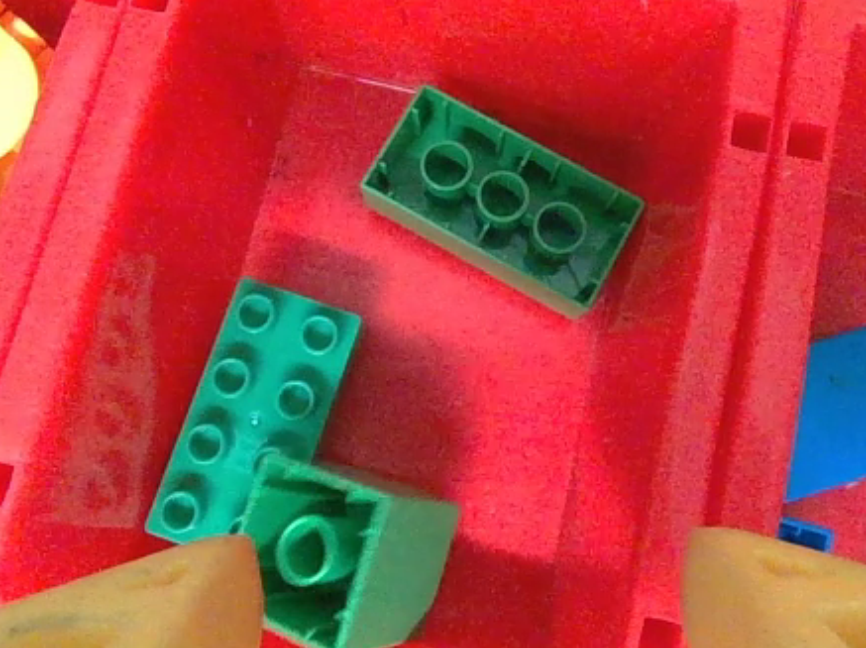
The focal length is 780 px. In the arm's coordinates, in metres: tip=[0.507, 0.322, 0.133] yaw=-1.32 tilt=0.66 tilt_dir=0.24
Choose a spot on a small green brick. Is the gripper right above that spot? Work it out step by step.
Small green brick: pixel (349, 563)
Going straight down, the gripper lands at: (465, 505)
Gap right in the picture ≈ -0.025 m
Gap up in the picture ≈ -0.009 m
Picture right, in the arm's axes = (cos(yaw), sin(yaw)) = (cos(-1.32), sin(-1.32)) = (0.248, -0.969)
Picture up, in the arm's axes = (-sin(yaw), cos(yaw)) = (0.969, 0.248)
Move = gap right · picture right + gap up · picture up = -0.025 · (0.248, -0.969) + (-0.009) · (0.969, 0.248) = (-0.015, 0.022) m
Target = tip + move = (0.507, 0.322) + (-0.015, 0.022) = (0.492, 0.344) m
Length of the move = √((-0.015)² + 0.022²) = 0.027 m
Lined up (within 0.02 m)? 0.027 ≥ 0.02, so no
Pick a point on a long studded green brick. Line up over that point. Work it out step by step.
Long studded green brick: pixel (256, 405)
Going straight down, the gripper lands at: (465, 505)
Gap right in the picture ≈ -0.049 m
Gap up in the picture ≈ 0.025 m
Picture right, in the arm's axes = (cos(yaw), sin(yaw)) = (cos(-1.32), sin(-1.32)) = (0.248, -0.969)
Picture up, in the arm's axes = (-sin(yaw), cos(yaw)) = (0.969, 0.248)
Move = gap right · picture right + gap up · picture up = -0.049 · (0.248, -0.969) + 0.025 · (0.969, 0.248) = (0.012, 0.054) m
Target = tip + move = (0.507, 0.322) + (0.012, 0.054) = (0.519, 0.376) m
Length of the move = √(0.012² + 0.054²) = 0.055 m
Lined up before the move (within 0.02 m)? 0.055 ≥ 0.02, so no
